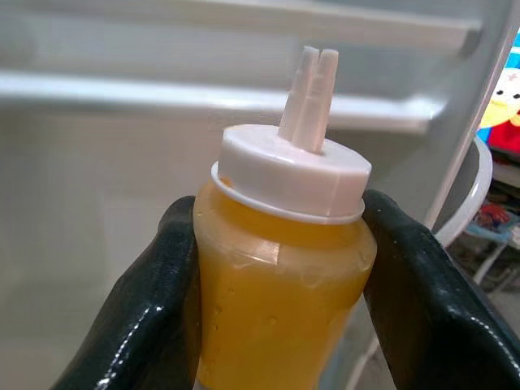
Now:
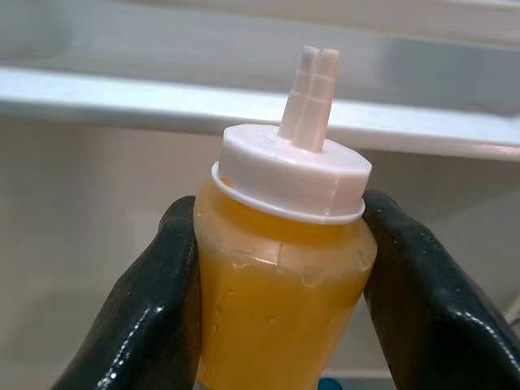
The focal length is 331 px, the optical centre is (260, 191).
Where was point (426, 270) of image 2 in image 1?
on the gripper
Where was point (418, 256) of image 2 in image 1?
on the gripper
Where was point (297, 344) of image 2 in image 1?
on the gripper
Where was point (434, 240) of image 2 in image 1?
on the gripper
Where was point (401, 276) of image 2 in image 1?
on the gripper
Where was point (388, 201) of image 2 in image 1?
on the gripper
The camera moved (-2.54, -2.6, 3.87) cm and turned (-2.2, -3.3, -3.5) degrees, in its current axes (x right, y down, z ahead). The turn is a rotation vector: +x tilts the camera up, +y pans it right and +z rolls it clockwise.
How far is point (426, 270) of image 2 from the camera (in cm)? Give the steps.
In image 1: it moves with the camera, so can't triangulate
Depth by eye ≈ 6.1 cm
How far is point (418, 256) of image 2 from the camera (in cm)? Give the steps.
In image 1: it moves with the camera, so can't triangulate
Depth by eye ≈ 6.4 cm
